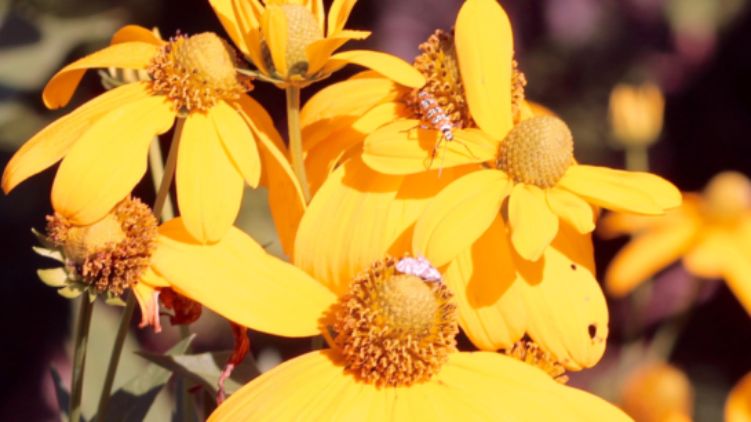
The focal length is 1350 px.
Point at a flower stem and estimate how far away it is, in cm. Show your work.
Location: (296, 139)
Edge pixels: (290, 86), (306, 204)
Span in the image = sqrt((306 - 290)^2 + (204 - 86)^2) = 119 px
Actual span ≈ 1.9 cm
Distance = focal length * actual span / span in the image = 1350 * 1.9 / 119 = 21.6 cm
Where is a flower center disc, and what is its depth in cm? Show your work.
Location: (394, 327)
Edge pixels: (342, 297), (447, 356)
Span in the image = sqrt((447 - 342)^2 + (356 - 297)^2) = 120 px
Actual span ≈ 2.0 cm
Distance = focal length * actual span / span in the image = 1350 * 2.0 / 120 = 22.5 cm
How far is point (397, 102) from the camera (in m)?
0.233
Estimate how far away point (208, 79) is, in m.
0.218
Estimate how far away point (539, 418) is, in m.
0.213
